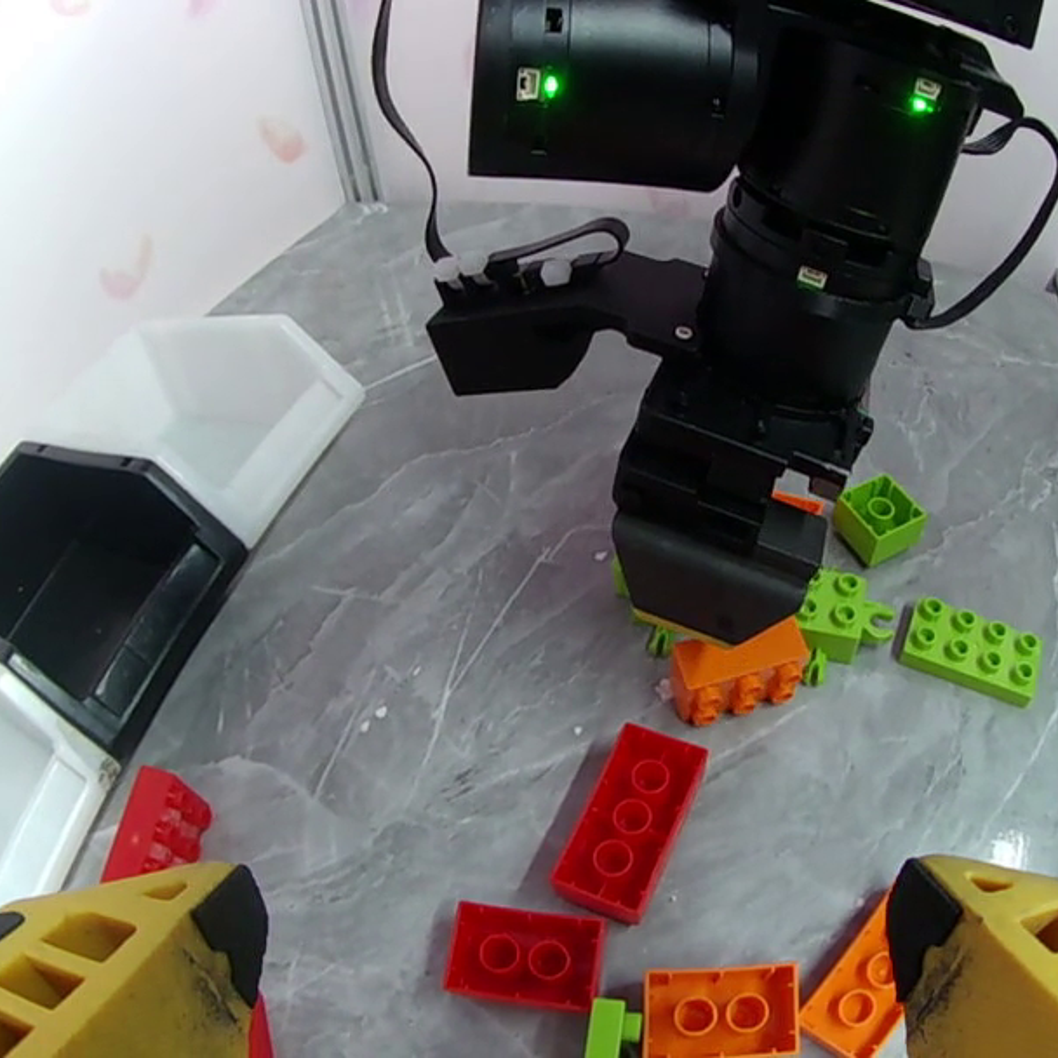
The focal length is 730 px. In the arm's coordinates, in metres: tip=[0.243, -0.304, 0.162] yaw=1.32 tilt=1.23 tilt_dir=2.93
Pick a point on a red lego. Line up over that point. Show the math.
Red lego: pixel (611, 862)
Where the gripper would land: (626, 1006)
Error right in the picture ≈ -0.004 m
Error up in the picture ≈ 0.053 m
Picture right, in the arm's axes = (cos(yaw), sin(yaw)) = (cos(1.32), sin(1.32)) = (0.248, 0.969)
Picture up, in the arm's axes = (-sin(yaw), cos(yaw)) = (-0.969, 0.248)
Move = error right · picture right + error up · picture up = -0.004 · (0.248, 0.969) + 0.053 · (-0.969, 0.248) = (-0.052, 0.009) m
Target = tip + move = (0.243, -0.304) + (-0.052, 0.009) = (0.191, -0.295) m
Length of the move = √((-0.052)² + 0.009²) = 0.053 m
Lined up before the move (within 0.02 m)? 0.053 ≥ 0.02, so no
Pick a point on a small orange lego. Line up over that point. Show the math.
Small orange lego: pixel (719, 681)
Where the gripper would land: (626, 1006)
Error right in the picture ≈ 0.037 m
Error up in the picture ≈ 0.117 m
Picture right, in the arm's axes = (cos(yaw), sin(yaw)) = (cos(1.32), sin(1.32)) = (0.248, 0.969)
Picture up, in the arm's axes = (-sin(yaw), cos(yaw)) = (-0.969, 0.248)
Move = error right · picture right + error up · picture up = 0.037 · (0.248, 0.969) + 0.117 · (-0.969, 0.248) = (-0.104, 0.065) m
Target = tip + move = (0.243, -0.304) + (-0.104, 0.065) = (0.139, -0.239) m
Length of the move = √((-0.104)² + 0.065²) = 0.123 m
Lined up before the move (within 0.02 m)? 0.123 ≥ 0.02, so no
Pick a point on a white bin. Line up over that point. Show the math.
White bin: pixel (235, 402)
Where the gripper would land: (626, 1006)
Error right in the picture ≈ -0.221 m
Error up in the picture ≈ 0.310 m
Picture right, in the arm's axes = (cos(yaw), sin(yaw)) = (cos(1.32), sin(1.32)) = (0.248, 0.969)
Picture up, in the arm's axes = (-sin(yaw), cos(yaw)) = (-0.969, 0.248)
Move = error right · picture right + error up · picture up = -0.221 · (0.248, 0.969) + 0.310 · (-0.969, 0.248) = (-0.355, -0.137) m
Target = tip + move = (0.243, -0.304) + (-0.355, -0.137) = (-0.112, -0.441) m
Length of the move = √((-0.355)² + (-0.137)²) = 0.381 m
Lined up before the move (within 0.02 m)? 0.381 ≥ 0.02, so no
